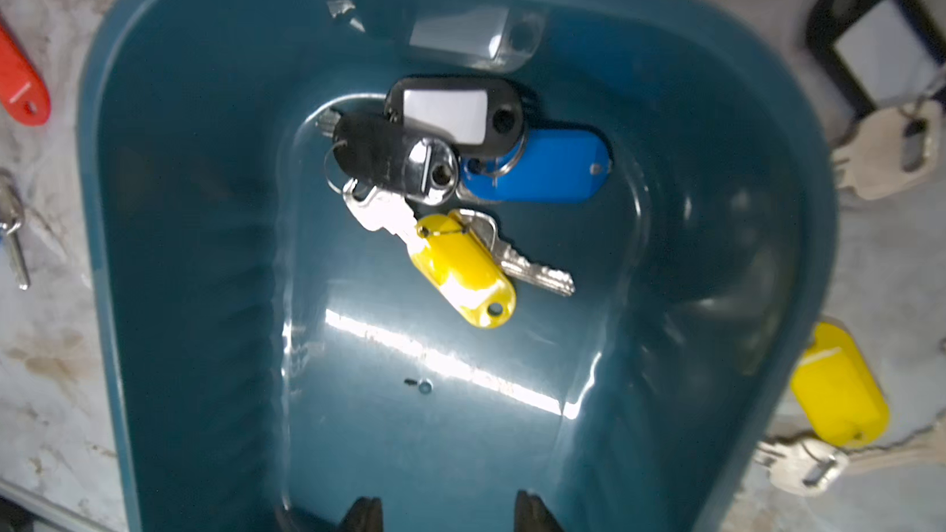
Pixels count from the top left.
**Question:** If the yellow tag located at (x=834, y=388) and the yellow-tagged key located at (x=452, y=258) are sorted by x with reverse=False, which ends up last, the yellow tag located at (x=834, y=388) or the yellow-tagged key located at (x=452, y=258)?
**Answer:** The yellow tag.

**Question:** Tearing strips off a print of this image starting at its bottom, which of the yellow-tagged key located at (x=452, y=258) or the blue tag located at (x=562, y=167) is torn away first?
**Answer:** The yellow-tagged key.

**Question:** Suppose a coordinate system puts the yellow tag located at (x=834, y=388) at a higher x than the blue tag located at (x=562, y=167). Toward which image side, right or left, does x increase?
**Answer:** Right.

